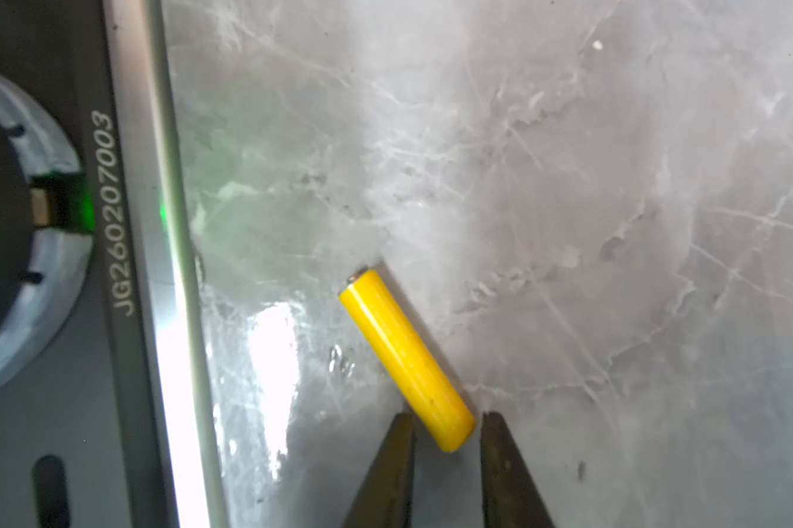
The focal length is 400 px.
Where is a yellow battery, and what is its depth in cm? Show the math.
Pixel: (406, 358)
Endpoints: (353, 279), (464, 443)
Size in the image = √((464 − 353)² + (443 − 279)²) = 198 px
Physical size ≈ 4.6 cm
Depth = focal length × physical size / size in the image = 400 × 4.6 / 198 = 9.3 cm
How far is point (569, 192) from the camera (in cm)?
10.8
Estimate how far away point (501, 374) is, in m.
0.10
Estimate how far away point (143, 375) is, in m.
0.09
